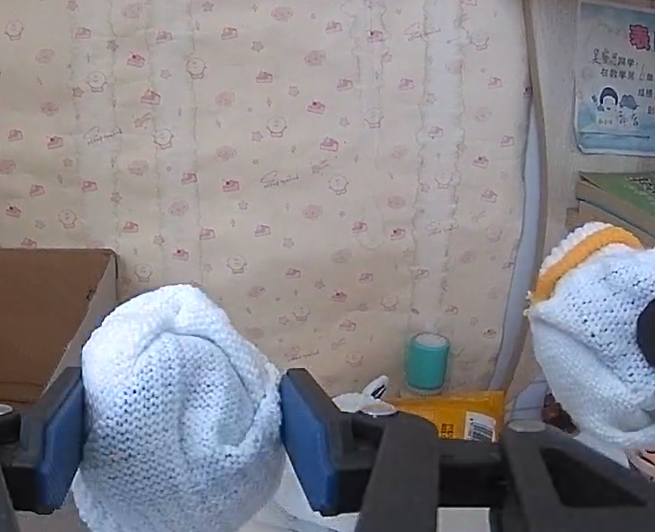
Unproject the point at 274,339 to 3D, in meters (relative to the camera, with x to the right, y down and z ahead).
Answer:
(-0.035, 0.049, 0.451)

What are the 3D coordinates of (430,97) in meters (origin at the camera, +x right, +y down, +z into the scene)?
(0.065, -0.100, 0.403)

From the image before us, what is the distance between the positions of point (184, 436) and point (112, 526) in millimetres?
26

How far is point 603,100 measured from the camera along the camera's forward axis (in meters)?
0.401

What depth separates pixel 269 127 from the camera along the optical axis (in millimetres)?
397

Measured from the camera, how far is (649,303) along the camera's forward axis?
174 millimetres

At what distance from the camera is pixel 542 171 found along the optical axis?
1.372 ft

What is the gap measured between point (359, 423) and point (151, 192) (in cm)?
31.4

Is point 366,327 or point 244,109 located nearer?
point 244,109

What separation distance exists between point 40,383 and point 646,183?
417 millimetres

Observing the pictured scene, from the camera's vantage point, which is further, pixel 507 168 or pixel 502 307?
pixel 502 307

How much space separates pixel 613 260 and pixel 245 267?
0.887 feet

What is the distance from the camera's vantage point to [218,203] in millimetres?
409

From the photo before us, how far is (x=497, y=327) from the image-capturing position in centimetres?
46.8

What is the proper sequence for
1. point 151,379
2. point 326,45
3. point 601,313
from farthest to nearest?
point 326,45 → point 601,313 → point 151,379

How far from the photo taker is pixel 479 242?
0.442 m

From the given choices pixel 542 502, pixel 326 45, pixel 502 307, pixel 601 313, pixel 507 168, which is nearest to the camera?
pixel 542 502

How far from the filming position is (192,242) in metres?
0.415

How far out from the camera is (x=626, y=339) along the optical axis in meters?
0.179

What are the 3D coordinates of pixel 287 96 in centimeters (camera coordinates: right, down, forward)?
(-2.2, -10.0, 39.2)

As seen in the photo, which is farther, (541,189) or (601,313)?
(541,189)

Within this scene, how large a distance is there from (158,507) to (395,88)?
0.319m

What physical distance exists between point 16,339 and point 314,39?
269 millimetres
